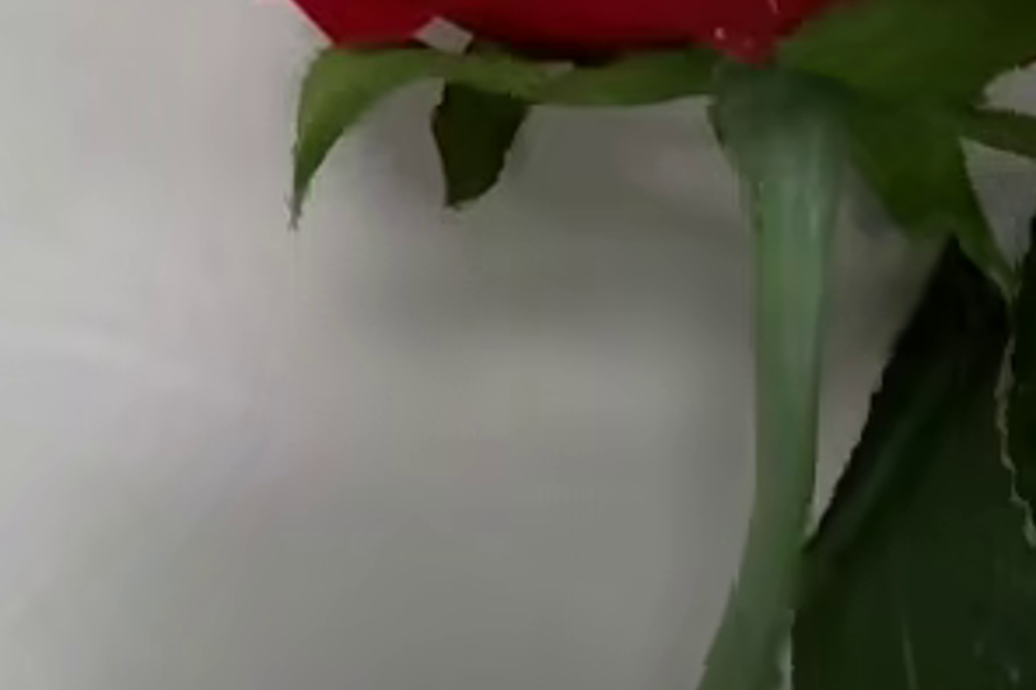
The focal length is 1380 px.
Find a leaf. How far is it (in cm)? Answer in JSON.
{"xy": [936, 688], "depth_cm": 12.4}
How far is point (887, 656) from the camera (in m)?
0.126
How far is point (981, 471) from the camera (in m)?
0.124
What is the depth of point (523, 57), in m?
0.105
